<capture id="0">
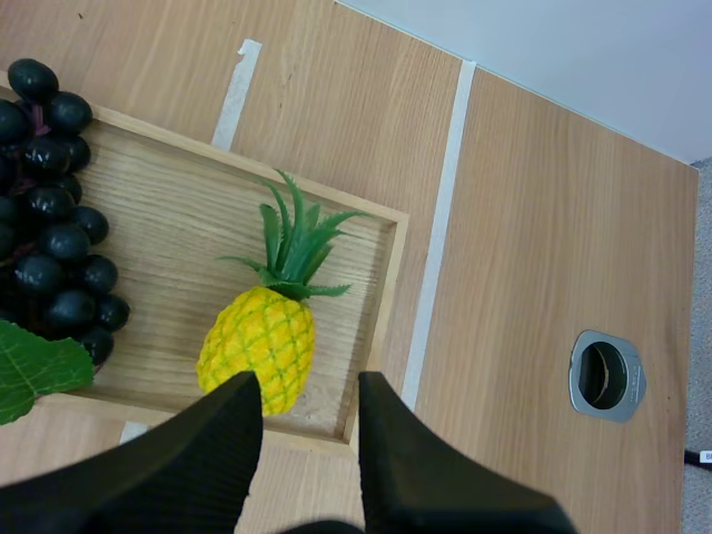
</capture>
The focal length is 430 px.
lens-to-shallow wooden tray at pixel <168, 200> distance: 25.9 centimeters
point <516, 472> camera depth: 32.0 centimeters
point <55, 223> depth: 20.6 centimeters
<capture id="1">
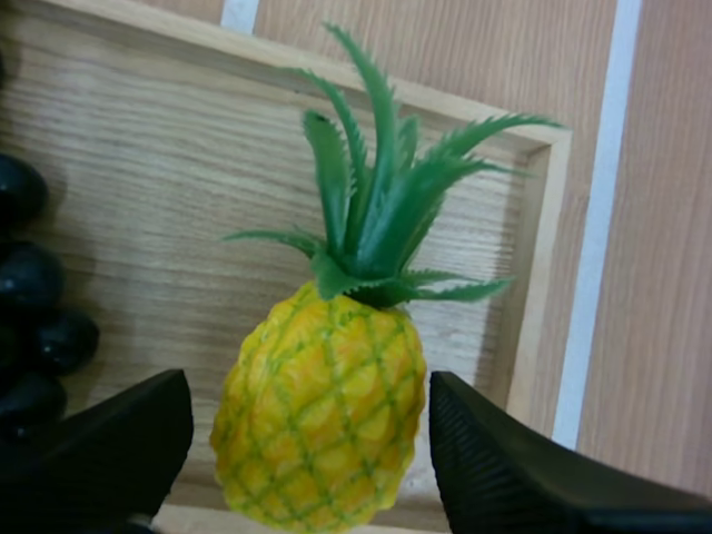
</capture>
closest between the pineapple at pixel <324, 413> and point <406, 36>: The pineapple at pixel <324, 413>
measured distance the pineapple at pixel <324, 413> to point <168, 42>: 12.8 centimeters
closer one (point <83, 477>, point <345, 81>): Point <83, 477>
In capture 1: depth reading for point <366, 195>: 11.4 centimeters
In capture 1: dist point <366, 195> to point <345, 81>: 5.5 centimeters
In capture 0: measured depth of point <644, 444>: 36.2 centimeters
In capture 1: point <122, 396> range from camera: 9.3 centimeters
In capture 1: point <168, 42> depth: 14.0 centimeters
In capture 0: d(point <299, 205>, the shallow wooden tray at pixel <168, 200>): 9.1 centimeters
